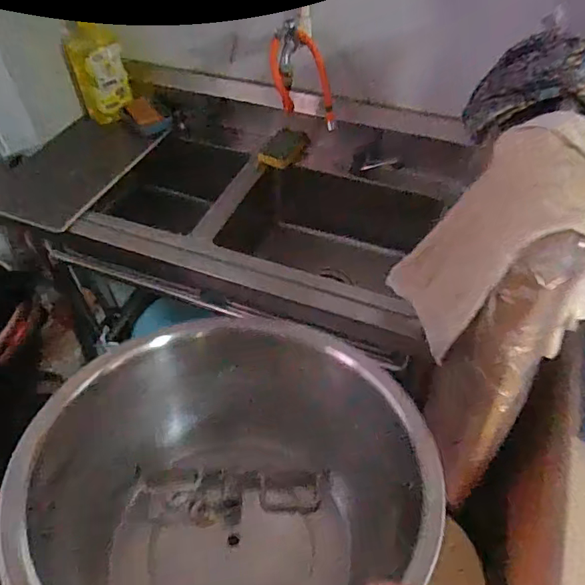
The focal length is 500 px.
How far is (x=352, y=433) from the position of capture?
0.628 m

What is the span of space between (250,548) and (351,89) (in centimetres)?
97.1

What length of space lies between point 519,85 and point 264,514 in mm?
595

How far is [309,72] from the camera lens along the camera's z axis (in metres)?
1.140

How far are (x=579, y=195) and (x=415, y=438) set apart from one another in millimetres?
289

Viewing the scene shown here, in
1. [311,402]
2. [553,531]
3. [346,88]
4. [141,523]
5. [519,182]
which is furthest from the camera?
[346,88]

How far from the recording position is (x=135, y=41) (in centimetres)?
118.7

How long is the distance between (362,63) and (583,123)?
2.288ft

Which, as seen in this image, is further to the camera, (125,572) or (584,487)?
(584,487)

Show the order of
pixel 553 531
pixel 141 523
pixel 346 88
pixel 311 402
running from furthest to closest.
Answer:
pixel 346 88, pixel 553 531, pixel 311 402, pixel 141 523

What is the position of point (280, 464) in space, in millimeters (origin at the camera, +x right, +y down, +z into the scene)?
(-15, 220, 636)

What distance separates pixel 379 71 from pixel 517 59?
0.558 metres

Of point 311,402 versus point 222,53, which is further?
point 222,53

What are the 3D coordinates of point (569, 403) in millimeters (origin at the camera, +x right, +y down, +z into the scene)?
(472, 190, 850)

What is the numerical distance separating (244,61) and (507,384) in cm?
96.5

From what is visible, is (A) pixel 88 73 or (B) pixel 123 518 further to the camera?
(A) pixel 88 73

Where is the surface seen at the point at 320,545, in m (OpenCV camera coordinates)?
(0.034, 0.299, 0.589)

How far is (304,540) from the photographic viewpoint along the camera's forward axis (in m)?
0.596

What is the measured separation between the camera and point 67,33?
3.924 ft

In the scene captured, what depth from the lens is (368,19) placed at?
107.6cm

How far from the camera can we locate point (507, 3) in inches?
38.17

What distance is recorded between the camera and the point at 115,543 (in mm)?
554

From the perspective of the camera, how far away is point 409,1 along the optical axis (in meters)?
1.042
